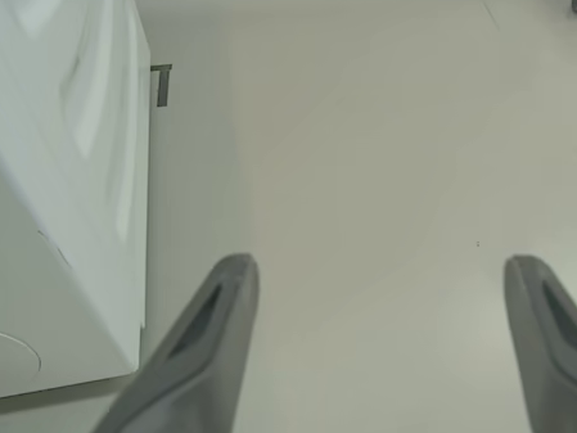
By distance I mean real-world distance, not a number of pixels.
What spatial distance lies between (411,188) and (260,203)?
14.7cm

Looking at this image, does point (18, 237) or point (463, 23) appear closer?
point (18, 237)

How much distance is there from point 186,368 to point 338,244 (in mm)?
490

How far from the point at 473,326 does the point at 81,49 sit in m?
0.359

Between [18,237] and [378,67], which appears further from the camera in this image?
[378,67]

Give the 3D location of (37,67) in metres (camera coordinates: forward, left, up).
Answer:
(0.355, 0.134, 0.081)

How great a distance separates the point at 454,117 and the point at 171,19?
1.262ft

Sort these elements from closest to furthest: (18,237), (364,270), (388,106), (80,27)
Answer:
1. (18,237)
2. (80,27)
3. (364,270)
4. (388,106)

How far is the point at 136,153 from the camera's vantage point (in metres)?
0.588

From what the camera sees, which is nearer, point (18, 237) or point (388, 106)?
point (18, 237)

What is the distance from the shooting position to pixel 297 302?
1.737 feet

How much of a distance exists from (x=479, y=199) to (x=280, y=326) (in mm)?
228

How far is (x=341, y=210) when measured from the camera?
593 mm

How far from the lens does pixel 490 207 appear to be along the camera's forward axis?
1.913 ft

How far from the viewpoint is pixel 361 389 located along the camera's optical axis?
0.474 m

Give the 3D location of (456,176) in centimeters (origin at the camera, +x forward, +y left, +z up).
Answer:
(61.4, -16.6, 3.9)

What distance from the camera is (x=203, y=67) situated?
0.751 metres

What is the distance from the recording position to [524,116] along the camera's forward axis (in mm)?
665

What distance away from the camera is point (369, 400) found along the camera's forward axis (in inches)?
18.40

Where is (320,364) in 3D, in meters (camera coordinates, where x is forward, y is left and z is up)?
(0.490, -0.025, -0.114)

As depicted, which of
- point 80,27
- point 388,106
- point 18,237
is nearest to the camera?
point 18,237

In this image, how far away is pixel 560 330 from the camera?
0.276ft

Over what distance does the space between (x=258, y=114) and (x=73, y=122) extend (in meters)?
0.303
